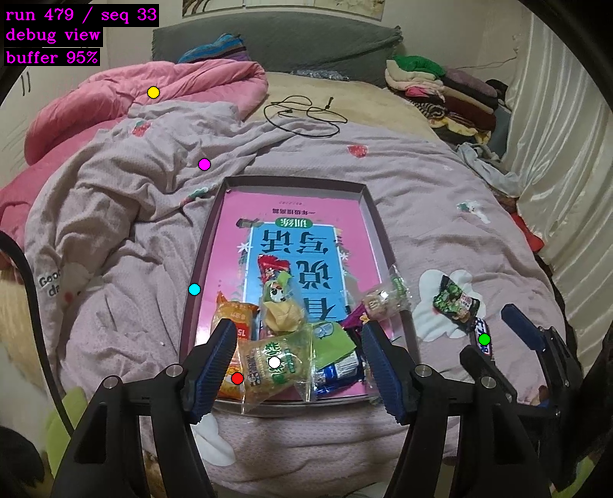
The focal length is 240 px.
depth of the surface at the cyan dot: 23 centimeters.
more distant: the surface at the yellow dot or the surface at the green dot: The surface at the yellow dot.
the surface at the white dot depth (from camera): 16 centimeters.
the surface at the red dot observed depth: 17 centimeters.
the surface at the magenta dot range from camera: 38 centimeters.
